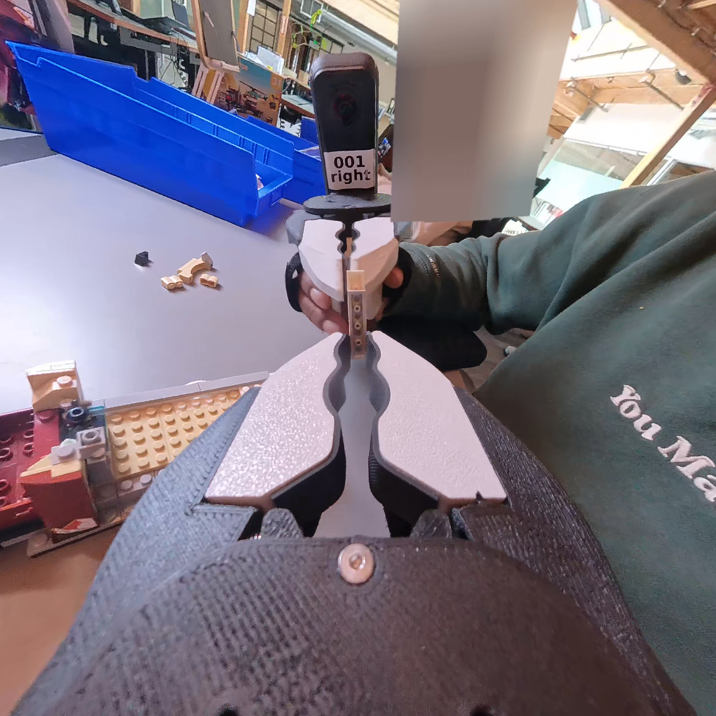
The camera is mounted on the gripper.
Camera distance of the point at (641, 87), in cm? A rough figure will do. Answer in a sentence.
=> It's about 451 cm away.
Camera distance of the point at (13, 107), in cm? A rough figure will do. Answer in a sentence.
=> It's about 40 cm away.
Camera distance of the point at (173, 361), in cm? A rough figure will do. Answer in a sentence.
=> It's about 24 cm away.
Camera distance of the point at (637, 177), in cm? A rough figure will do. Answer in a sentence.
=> It's about 422 cm away.
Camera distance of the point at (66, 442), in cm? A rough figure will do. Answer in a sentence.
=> It's about 12 cm away.
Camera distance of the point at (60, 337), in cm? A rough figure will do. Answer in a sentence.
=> It's about 21 cm away.
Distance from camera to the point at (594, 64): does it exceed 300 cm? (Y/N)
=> Y.
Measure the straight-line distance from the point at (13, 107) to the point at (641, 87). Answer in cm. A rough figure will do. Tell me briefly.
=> roughly 729 cm
